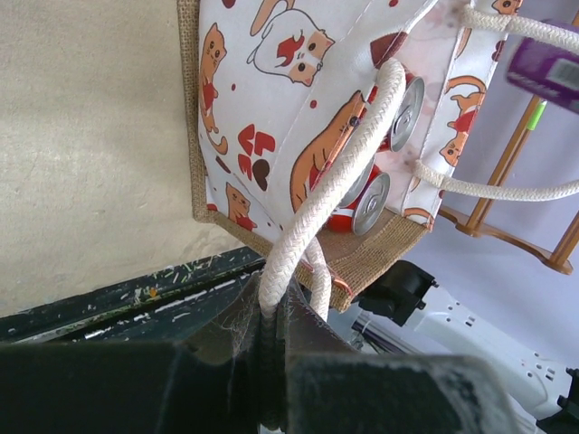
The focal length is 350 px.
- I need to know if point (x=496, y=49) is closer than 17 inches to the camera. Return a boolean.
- True
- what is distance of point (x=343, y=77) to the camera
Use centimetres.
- 15 centimetres
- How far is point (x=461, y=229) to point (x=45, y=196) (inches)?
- 22 inches
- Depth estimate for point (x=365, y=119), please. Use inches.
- 5 inches
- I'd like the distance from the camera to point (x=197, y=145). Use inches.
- 10 inches
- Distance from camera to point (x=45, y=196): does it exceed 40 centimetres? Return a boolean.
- False
